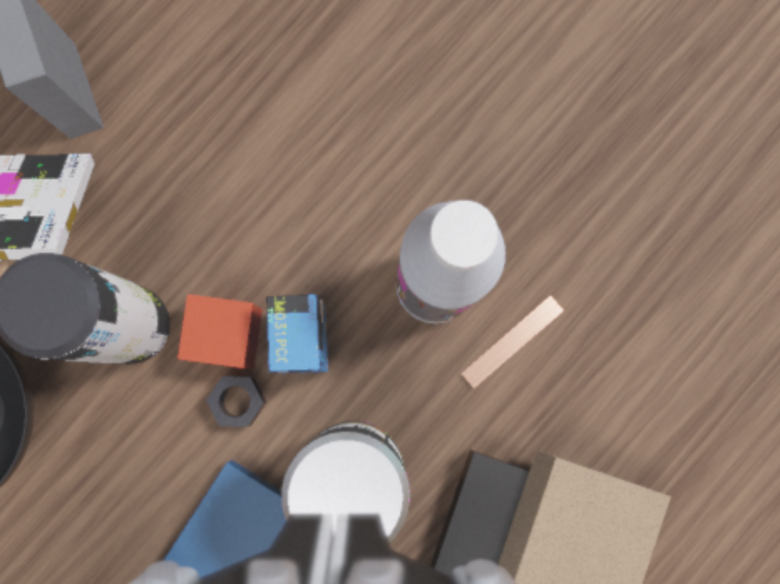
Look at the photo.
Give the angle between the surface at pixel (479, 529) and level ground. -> 0°
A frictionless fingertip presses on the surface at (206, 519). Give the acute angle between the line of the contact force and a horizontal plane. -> 90°
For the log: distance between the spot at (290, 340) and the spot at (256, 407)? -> 7.2 cm
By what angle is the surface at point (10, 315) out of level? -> 0°
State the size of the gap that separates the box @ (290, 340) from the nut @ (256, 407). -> 1.9 cm
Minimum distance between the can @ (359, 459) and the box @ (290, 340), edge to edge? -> 3.5 cm
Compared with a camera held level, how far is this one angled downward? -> 83°
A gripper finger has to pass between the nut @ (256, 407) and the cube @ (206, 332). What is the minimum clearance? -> 0.6 cm
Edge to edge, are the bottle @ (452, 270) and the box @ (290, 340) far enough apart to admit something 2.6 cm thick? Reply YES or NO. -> YES
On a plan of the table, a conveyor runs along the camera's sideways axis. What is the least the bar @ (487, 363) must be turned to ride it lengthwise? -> 41°
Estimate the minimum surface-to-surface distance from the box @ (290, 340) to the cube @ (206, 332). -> 1.3 cm
